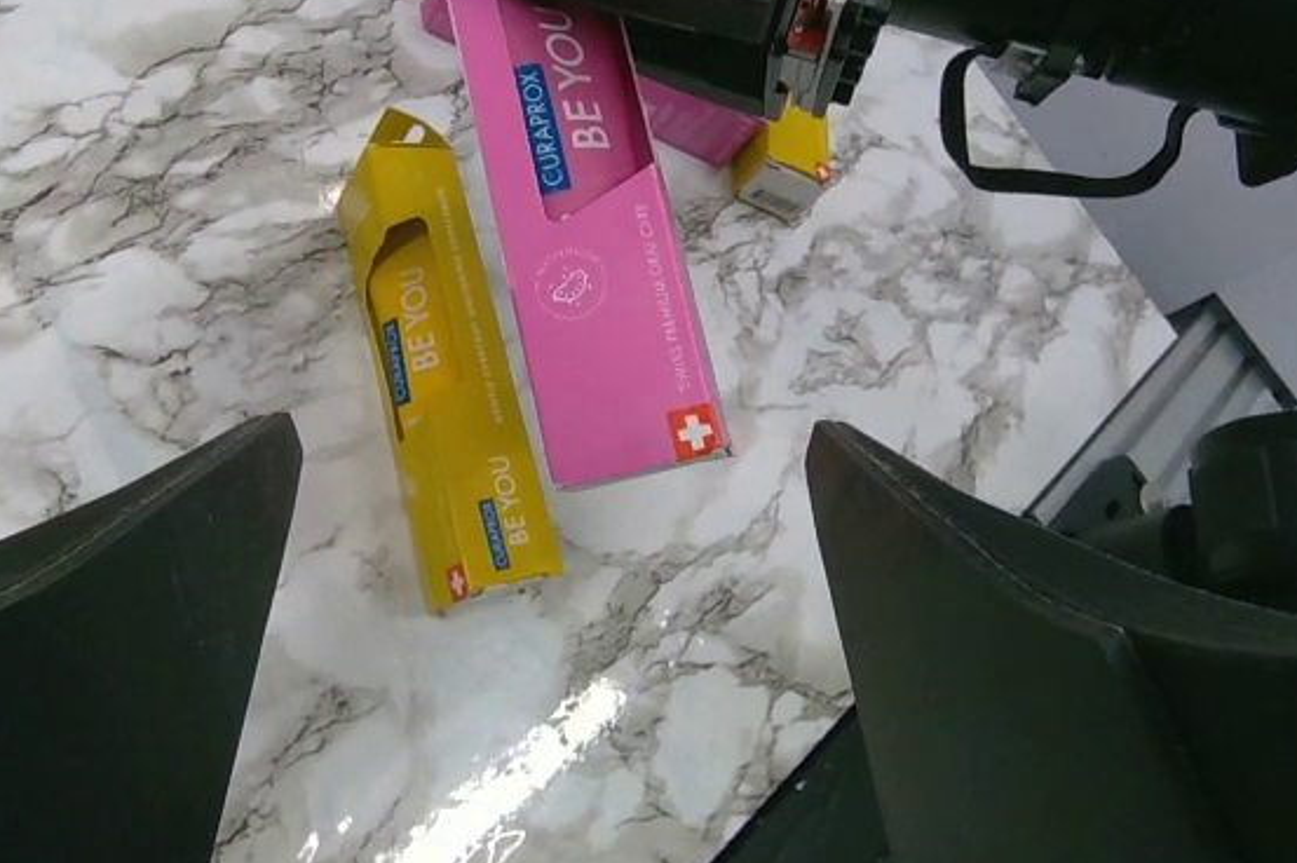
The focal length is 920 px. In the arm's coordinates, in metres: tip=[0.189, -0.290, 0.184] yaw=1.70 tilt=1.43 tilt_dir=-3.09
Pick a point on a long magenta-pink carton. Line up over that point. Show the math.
Long magenta-pink carton: pixel (610, 327)
Going straight down, the gripper lands at: (309, 645)
Gap right in the picture ~ 0.021 m
Gap up in the picture ~ 0.039 m
Picture right, in the arm's axes = (cos(yaw), sin(yaw)) = (cos(1.70), sin(1.70)) = (-0.129, 0.992)
Picture up, in the arm's axes = (-sin(yaw), cos(yaw)) = (-0.992, -0.129)
Move = gap right * picture right + gap up * picture up = 0.021 * (-0.129, 0.992) + 0.039 * (-0.992, -0.129) = (-0.041, 0.016) m
Target = tip + move = (0.189, -0.290) + (-0.041, 0.016) = (0.148, -0.274) m
Distance to move = sqrt((-0.041)**2 + 0.016**2) = 0.044 m
Lined up before the move (within 0.02 m)? 0.044 >= 0.02, so no
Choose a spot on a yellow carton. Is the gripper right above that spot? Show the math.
Yellow carton: pixel (470, 474)
Going straight down, the gripper lands at: (309, 645)
Gap right in the picture ~ 0.033 m
Gap up in the picture ~ 0.048 m
Picture right, in the arm's axes = (cos(yaw), sin(yaw)) = (cos(1.70), sin(1.70)) = (-0.129, 0.992)
Picture up, in the arm's axes = (-sin(yaw), cos(yaw)) = (-0.992, -0.129)
Move = gap right * picture right + gap up * picture up = 0.033 * (-0.129, 0.992) + 0.048 * (-0.992, -0.129) = (-0.052, 0.027) m
Target = tip + move = (0.189, -0.290) + (-0.052, 0.027) = (0.137, -0.263) m
Distance to move = sqrt((-0.052)**2 + 0.027**2) = 0.059 m
Lined up (within 0.02 m)? 0.059 >= 0.02, so no
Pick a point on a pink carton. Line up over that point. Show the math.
Pink carton: pixel (709, 132)
Going straight down, the gripper lands at: (309, 645)
Gap right in the picture ~ 0.145 m
Gap up in the picture ~ 0.244 m
Picture right, in the arm's axes = (cos(yaw), sin(yaw)) = (cos(1.70), sin(1.70)) = (-0.129, 0.992)
Picture up, in the arm's axes = (-sin(yaw), cos(yaw)) = (-0.992, -0.129)
Move = gap right * picture right + gap up * picture up = 0.145 * (-0.129, 0.992) + 0.244 * (-0.992, -0.129) = (-0.261, 0.112) m
Target = tip + move = (0.189, -0.290) + (-0.261, 0.112) = (-0.072, -0.178) m
Distance to move = sqrt((-0.261)**2 + 0.112**2) = 0.284 m
Lined up before the move (within 0.02 m)? 0.284 >= 0.02, so no
